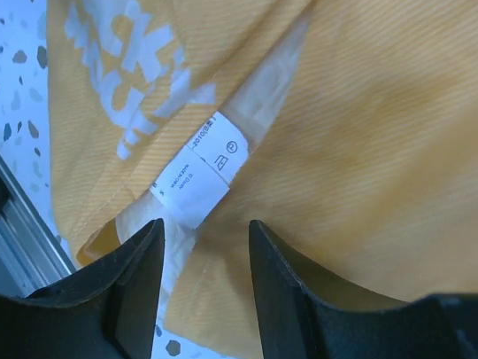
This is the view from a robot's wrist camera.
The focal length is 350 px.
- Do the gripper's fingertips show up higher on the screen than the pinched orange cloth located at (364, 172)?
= no
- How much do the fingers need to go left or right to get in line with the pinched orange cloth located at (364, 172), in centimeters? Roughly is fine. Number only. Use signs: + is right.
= +6
